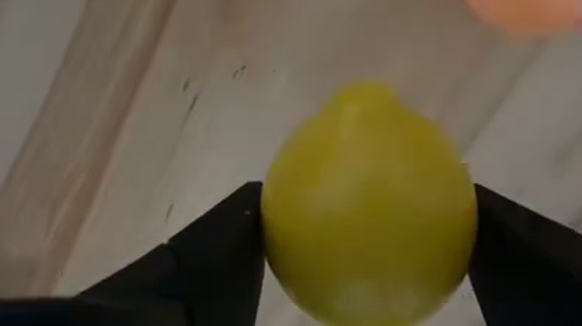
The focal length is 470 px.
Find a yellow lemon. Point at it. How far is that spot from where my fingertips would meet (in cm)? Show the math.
Where the fingertips would meet: pixel (365, 208), depth ~ 11.0 cm
Yellow lemon: pixel (368, 189), depth ~ 8.2 cm
Forward = object depth - fingertip depth = 8.2 - 11.0 = -2.8 cm
Right of the fingertips ~ -0.2 cm
Down from the fingertips ~ -0.8 cm
Straight-line distance = sqrt(forward**2 + right**2 + down**2) = sqrt((-2.8)**2 + (-0.2)**2 + (-0.8)**2) = 2.9 cm
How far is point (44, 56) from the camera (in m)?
0.150
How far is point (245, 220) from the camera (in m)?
0.085
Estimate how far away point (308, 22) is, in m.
0.152
